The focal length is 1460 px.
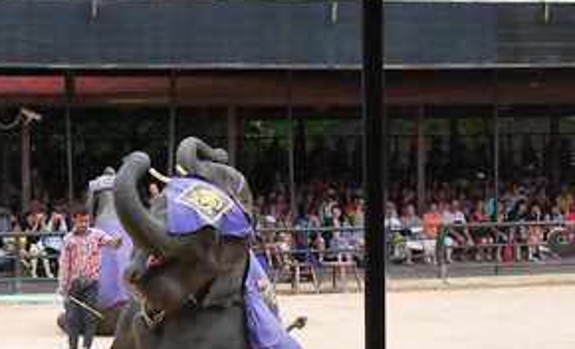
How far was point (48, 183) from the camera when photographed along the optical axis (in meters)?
23.9

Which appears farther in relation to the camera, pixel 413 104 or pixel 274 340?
pixel 413 104

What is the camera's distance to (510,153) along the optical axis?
2647 cm

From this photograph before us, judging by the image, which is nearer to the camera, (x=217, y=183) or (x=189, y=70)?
(x=217, y=183)

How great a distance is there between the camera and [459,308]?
18.1 m

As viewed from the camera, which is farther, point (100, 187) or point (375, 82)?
point (100, 187)

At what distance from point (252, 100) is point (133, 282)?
15267 millimetres

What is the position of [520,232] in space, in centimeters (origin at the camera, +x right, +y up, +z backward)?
(358, -90, -2293)

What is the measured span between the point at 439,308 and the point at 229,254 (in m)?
11.1

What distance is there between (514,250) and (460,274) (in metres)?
1.26

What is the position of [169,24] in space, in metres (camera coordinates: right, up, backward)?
(-1.63, 2.07, -20.22)

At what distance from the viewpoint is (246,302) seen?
749cm

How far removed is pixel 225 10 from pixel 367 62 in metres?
17.7

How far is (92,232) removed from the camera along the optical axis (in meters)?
13.5

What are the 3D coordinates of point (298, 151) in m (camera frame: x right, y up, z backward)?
(0.19, 0.40, -25.93)

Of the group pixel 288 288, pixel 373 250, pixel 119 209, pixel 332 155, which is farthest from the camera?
pixel 332 155

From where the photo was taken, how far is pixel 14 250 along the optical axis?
19.8m

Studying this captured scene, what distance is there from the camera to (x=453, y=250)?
23763mm

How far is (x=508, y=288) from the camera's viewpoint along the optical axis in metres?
21.1

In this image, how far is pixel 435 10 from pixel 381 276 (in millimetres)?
18978

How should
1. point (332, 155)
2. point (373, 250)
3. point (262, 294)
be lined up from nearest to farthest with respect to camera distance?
point (373, 250), point (262, 294), point (332, 155)

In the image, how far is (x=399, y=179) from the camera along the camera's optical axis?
2527 centimetres

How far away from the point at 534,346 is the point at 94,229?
4371 millimetres
